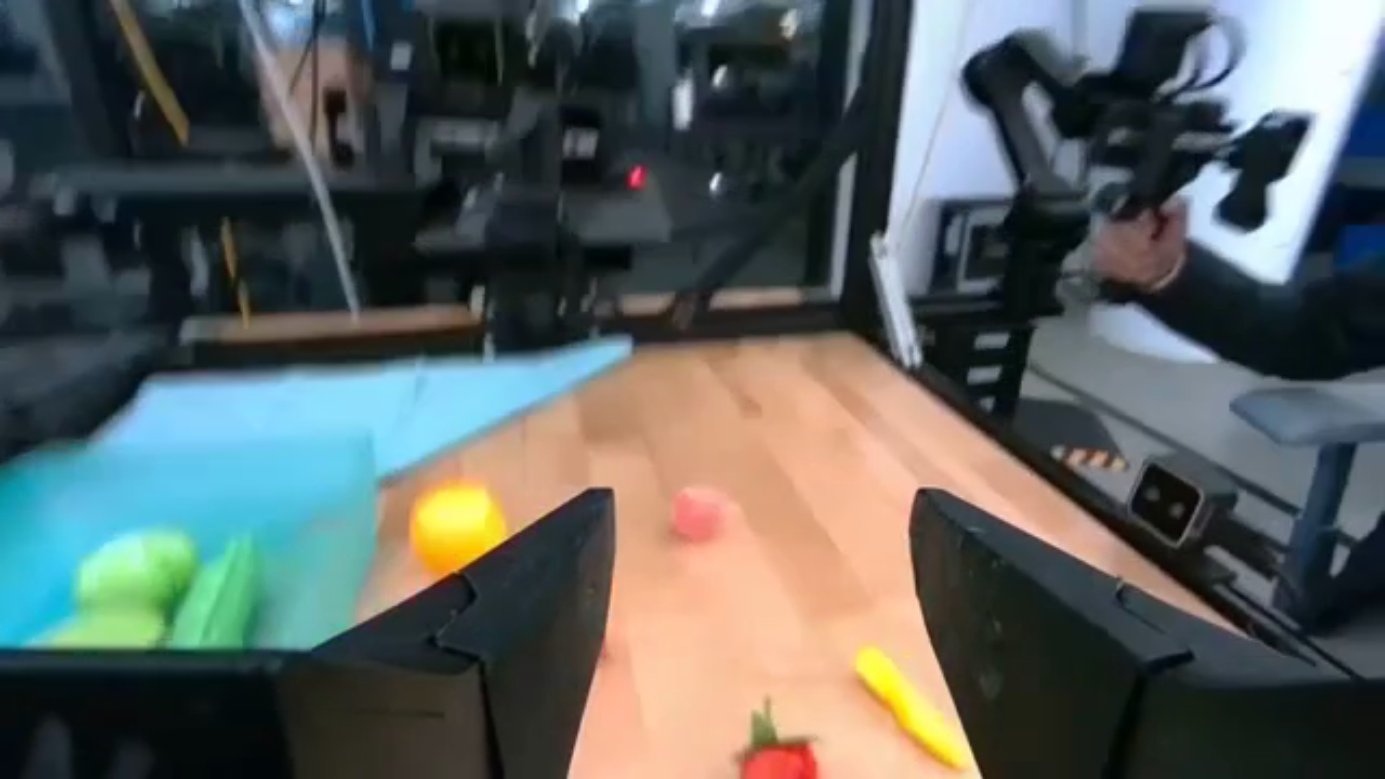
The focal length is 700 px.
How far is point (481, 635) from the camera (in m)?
0.062
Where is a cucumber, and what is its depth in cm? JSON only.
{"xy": [213, 617], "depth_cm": 33.8}
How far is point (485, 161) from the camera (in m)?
0.475
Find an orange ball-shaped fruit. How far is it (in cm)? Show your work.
Location: (455, 520)
Endpoints: (414, 549), (491, 500)
Apparent size = sqrt((491 - 414)^2 + (549 - 500)^2) = 91 px
True size ≈ 5.0 cm
Distance from the camera = focal length * true size / apparent size = 700 * 5.0 / 91 = 38.5 cm
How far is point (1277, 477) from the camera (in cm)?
225.9
